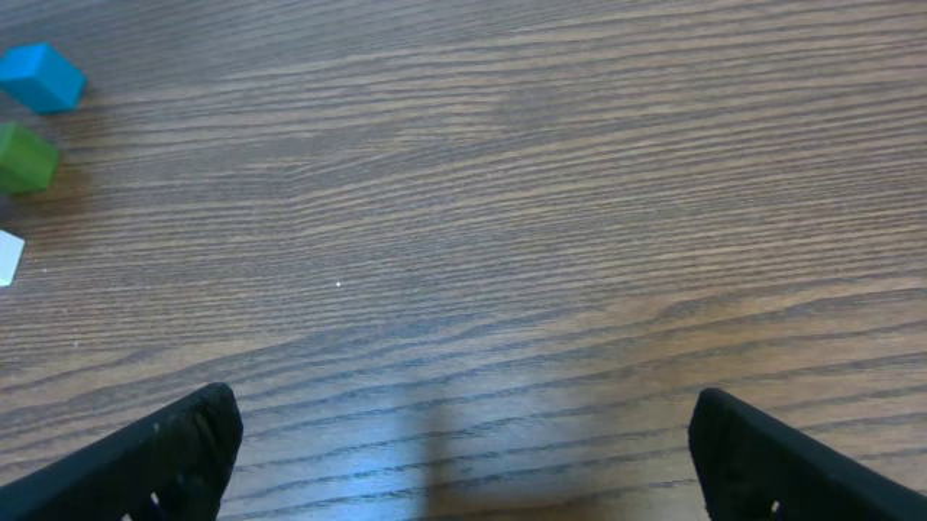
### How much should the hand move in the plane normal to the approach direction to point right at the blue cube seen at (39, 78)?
left by 248mm, up by 40mm

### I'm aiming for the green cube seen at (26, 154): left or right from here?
left

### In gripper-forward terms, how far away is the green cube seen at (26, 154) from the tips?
174mm

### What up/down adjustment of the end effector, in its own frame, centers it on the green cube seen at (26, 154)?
up by 7mm

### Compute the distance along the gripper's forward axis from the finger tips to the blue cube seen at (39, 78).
214mm

